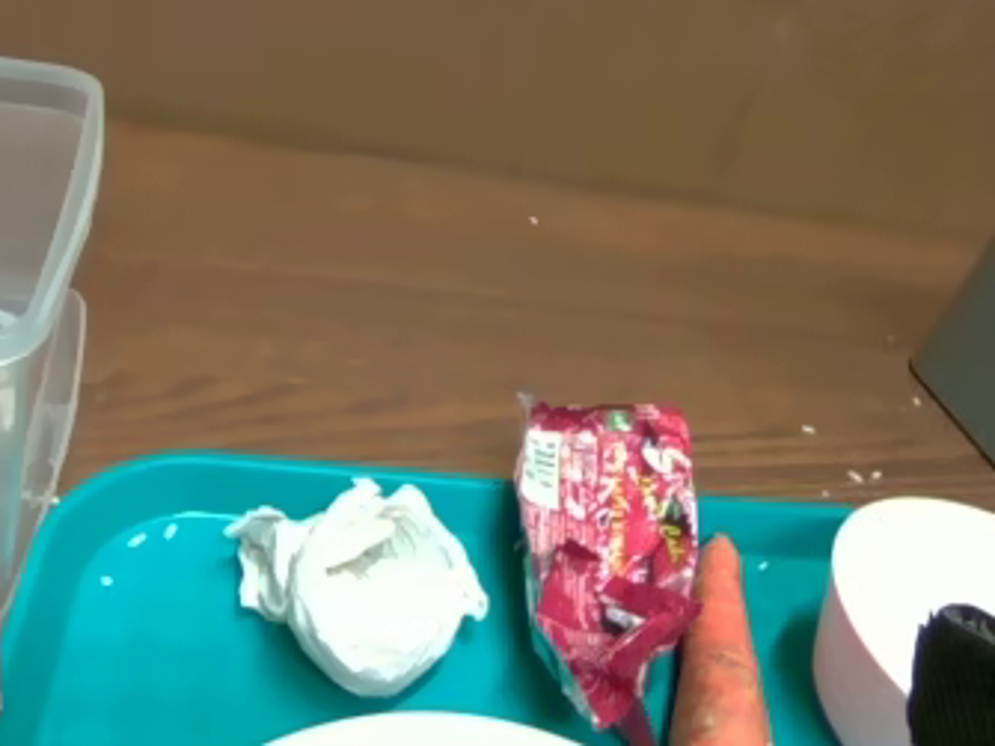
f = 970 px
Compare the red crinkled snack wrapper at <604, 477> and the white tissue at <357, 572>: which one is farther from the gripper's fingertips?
The red crinkled snack wrapper.

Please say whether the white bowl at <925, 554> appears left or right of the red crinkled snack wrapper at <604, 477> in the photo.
Right.

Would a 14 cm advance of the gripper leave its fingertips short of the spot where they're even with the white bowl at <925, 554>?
Yes.

